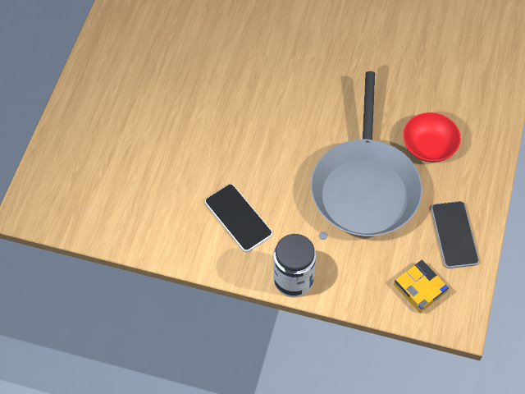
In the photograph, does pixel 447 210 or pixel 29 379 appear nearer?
pixel 447 210

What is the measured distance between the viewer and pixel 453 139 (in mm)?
2252

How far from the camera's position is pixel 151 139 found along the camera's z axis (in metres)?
2.277

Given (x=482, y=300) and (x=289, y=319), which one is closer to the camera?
(x=482, y=300)

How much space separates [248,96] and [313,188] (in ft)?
1.005

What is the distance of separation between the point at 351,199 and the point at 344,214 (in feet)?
0.139

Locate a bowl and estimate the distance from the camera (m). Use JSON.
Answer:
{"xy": [431, 137], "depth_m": 2.271}

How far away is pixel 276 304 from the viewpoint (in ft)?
6.843

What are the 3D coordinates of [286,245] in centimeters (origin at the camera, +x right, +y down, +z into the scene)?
(4.8, 9.7, 199.4)

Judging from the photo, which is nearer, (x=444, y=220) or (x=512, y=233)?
(x=444, y=220)

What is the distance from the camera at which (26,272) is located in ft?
10.349

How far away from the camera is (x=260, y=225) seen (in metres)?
2.159

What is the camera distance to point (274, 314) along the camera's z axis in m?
3.082

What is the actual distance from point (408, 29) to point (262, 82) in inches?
15.18

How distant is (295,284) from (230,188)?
297 mm

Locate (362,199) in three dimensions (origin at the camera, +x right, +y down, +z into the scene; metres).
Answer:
(0.219, 0.004, 2.195)

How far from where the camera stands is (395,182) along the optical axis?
2.214 metres

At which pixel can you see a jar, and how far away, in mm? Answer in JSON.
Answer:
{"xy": [294, 264], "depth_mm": 1974}

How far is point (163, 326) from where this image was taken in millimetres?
3064
